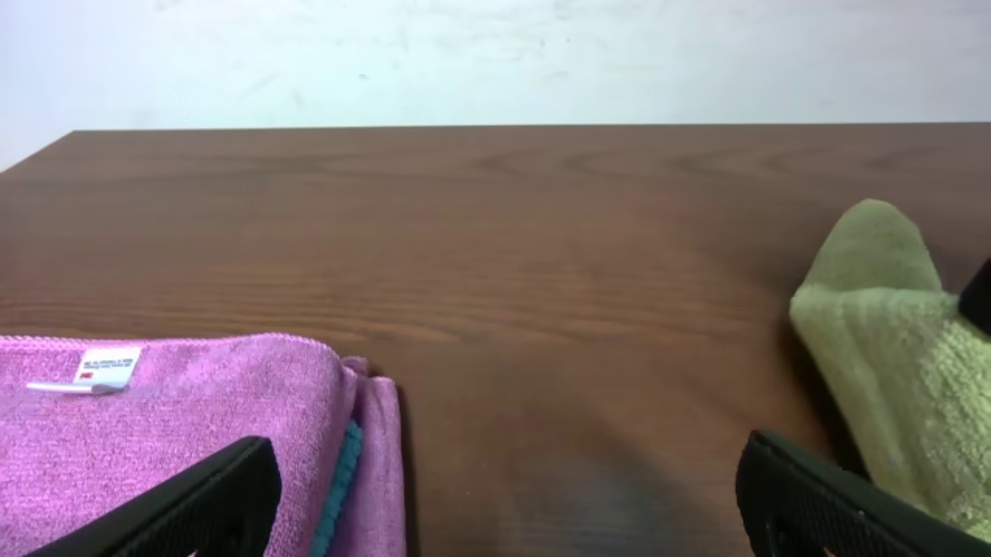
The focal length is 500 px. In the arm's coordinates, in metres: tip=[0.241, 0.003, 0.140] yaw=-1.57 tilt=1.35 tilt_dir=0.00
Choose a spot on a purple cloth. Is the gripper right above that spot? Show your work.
Purple cloth: at (90, 447)
Where the gripper would land: below the image
Error right in the image ~ -0.144 m
Error up in the image ~ 0.045 m
Image right, in the arm's axes = (cos(yaw), sin(yaw)) = (cos(-1.57), sin(-1.57)) = (0.001, -1.000)
Image up, in the arm's axes = (-sin(yaw), cos(yaw)) = (1.000, 0.001)
Move = error right * image right + error up * image up = -0.144 * (0.001, -1.000) + 0.045 * (1.000, 0.001) = (0.045, 0.144) m
Target = tip + move = (0.241, 0.003) + (0.045, 0.144) = (0.286, 0.147) m
Length of the move = sqrt(0.045**2 + 0.144**2) = 0.151 m
Lined up (within 0.02 m)? 0.151 >= 0.02, so no
